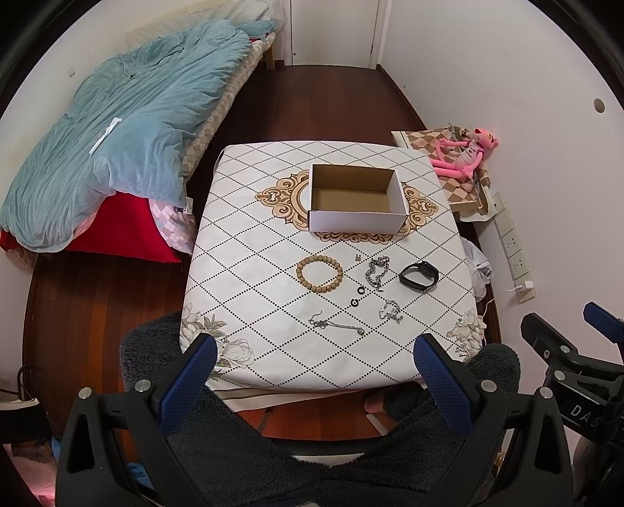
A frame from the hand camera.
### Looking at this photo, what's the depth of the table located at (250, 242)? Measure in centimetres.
45.3 centimetres

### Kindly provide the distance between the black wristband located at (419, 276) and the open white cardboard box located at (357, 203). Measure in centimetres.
20.0 centimetres

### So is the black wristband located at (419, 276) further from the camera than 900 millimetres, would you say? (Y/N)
N

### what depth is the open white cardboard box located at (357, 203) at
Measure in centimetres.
49.5 centimetres

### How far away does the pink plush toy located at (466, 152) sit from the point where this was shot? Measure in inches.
30.6 inches

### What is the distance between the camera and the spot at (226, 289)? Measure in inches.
16.3 inches

